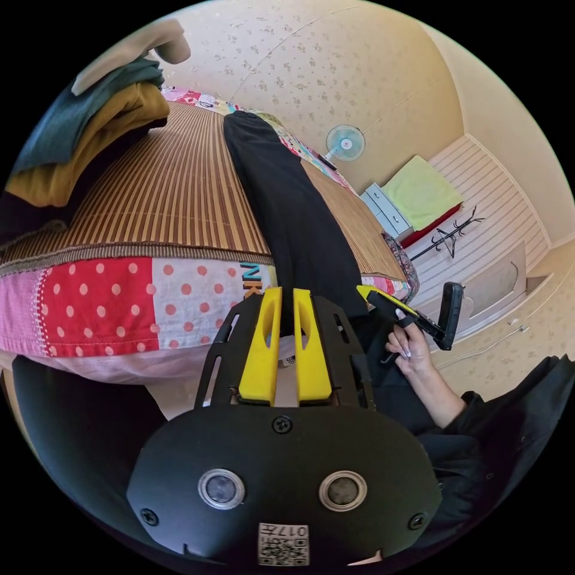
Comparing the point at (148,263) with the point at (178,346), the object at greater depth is the point at (178,346).
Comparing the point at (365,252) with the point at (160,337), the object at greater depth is the point at (365,252).
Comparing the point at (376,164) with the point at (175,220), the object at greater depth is the point at (376,164).
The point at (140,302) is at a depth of 11.6 centimetres.
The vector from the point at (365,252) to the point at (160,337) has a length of 62.0 centimetres.
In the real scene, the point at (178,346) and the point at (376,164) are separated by 286.0 centimetres, point to point.
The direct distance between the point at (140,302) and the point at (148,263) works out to 3.6 centimetres.
